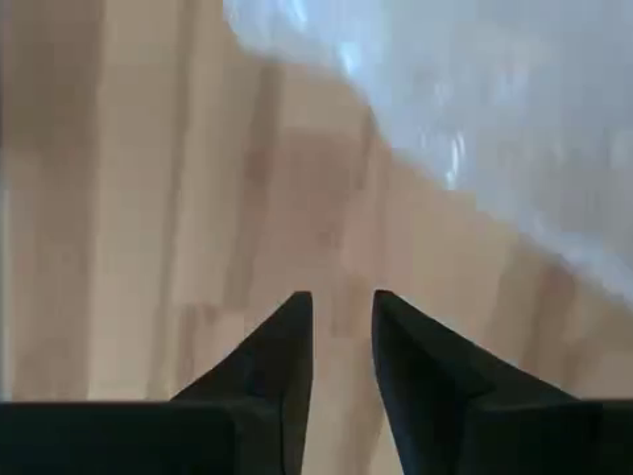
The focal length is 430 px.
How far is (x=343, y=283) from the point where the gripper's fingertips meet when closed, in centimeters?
11.8

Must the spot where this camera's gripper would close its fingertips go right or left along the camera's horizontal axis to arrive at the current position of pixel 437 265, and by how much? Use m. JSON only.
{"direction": "right", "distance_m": 0.056}

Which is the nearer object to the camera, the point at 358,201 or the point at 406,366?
the point at 406,366

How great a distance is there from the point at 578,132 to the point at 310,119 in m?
0.135

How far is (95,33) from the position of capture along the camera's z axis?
0.193 m

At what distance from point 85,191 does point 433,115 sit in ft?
0.577

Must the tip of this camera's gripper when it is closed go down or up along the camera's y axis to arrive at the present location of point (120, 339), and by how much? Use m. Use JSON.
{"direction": "down", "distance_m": 0.036}

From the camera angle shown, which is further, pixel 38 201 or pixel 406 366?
pixel 38 201

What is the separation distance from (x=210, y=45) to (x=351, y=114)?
0.073m

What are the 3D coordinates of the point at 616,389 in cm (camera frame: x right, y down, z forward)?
(17.5, 8.9, 25.1)

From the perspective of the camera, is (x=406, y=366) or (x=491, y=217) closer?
(x=406, y=366)

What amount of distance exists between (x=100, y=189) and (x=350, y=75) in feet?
0.439

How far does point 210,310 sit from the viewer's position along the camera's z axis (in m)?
0.226

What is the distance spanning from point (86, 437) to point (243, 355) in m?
0.036

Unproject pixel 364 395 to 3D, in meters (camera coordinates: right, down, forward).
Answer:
(0.027, 0.090, 0.243)

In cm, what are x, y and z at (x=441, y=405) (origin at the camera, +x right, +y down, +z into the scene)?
(1.9, 2.6, 6.6)

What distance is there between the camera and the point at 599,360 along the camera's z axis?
9.69 inches

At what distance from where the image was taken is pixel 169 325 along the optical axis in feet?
0.741

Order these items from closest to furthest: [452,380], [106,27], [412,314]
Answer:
[452,380] < [412,314] < [106,27]

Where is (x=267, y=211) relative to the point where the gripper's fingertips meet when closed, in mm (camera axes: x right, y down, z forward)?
(-33, -32, 107)

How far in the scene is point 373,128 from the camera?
0.692 feet

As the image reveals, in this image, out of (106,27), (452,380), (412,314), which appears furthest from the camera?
(106,27)

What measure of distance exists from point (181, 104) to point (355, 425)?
0.649 feet

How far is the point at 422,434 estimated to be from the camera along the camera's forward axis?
73 mm

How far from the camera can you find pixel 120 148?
0.670 ft

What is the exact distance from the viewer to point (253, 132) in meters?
0.207

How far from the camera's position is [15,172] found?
20.3 cm
